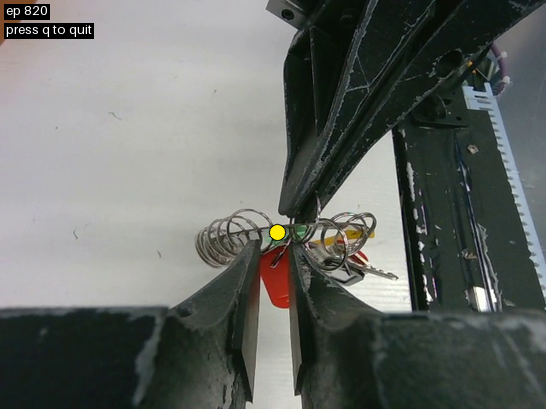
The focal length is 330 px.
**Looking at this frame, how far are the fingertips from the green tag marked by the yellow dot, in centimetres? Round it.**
~1 cm

